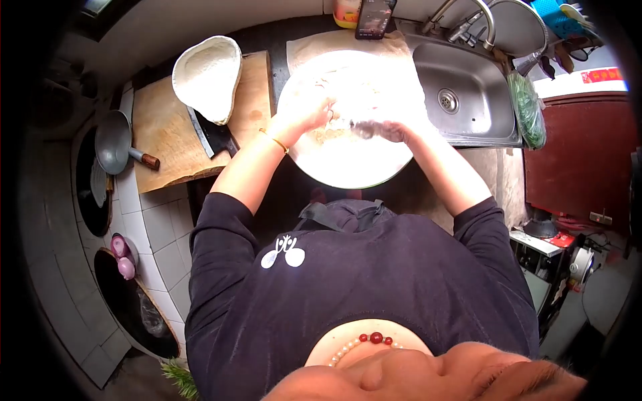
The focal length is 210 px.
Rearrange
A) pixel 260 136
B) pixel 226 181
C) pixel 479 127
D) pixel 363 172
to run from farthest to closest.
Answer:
pixel 479 127, pixel 363 172, pixel 260 136, pixel 226 181

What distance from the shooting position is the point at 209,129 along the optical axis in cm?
40.1

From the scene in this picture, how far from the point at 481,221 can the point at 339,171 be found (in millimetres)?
273

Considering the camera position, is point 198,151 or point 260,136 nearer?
point 260,136

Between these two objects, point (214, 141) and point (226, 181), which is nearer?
point (226, 181)

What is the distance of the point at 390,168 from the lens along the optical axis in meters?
0.407

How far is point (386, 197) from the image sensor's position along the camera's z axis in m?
1.345

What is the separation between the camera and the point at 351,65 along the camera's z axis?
1.268ft

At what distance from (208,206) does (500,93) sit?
102.1 centimetres

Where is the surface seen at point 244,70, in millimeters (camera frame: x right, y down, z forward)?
(-208, -307, 385)

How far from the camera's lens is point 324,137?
466 millimetres

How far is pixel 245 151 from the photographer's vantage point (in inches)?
10.93

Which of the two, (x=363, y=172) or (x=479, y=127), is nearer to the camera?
(x=363, y=172)

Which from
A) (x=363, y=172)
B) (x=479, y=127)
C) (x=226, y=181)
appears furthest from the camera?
(x=479, y=127)

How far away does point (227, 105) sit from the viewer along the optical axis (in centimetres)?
34.9

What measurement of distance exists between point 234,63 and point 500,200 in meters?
2.154

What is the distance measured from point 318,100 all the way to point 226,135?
0.226m

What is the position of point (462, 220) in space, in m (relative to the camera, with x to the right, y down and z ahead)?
(0.216, 0.034, 0.290)

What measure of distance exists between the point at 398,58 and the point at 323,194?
932 mm

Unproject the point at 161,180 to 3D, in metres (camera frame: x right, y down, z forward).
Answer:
(-0.465, -0.052, 0.418)

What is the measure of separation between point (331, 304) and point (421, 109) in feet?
1.626

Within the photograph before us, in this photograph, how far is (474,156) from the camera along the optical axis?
1380 mm

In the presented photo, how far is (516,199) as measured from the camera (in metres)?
1.453
